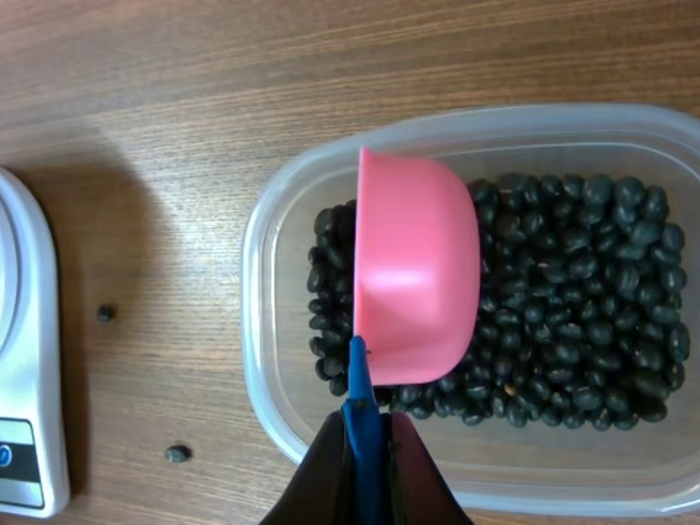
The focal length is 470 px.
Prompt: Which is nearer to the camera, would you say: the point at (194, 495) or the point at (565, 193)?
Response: Weighing the point at (194, 495) against the point at (565, 193) for camera distance, the nearer is the point at (565, 193).

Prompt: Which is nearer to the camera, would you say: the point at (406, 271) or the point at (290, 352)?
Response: Weighing the point at (406, 271) against the point at (290, 352) for camera distance, the nearer is the point at (406, 271).

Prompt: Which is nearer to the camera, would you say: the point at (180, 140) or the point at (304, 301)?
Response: Weighing the point at (180, 140) against the point at (304, 301) for camera distance, the nearer is the point at (304, 301).

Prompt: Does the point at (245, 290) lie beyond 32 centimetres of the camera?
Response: No.

